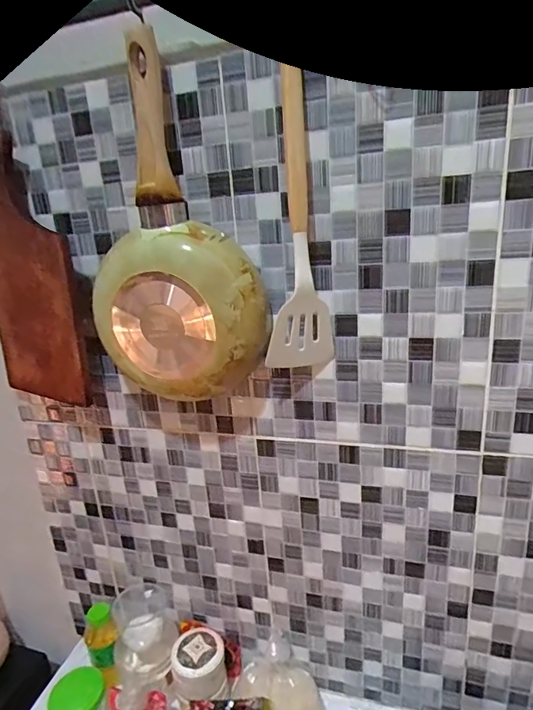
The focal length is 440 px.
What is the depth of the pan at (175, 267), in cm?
44.1
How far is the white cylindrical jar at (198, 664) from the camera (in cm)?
61.5
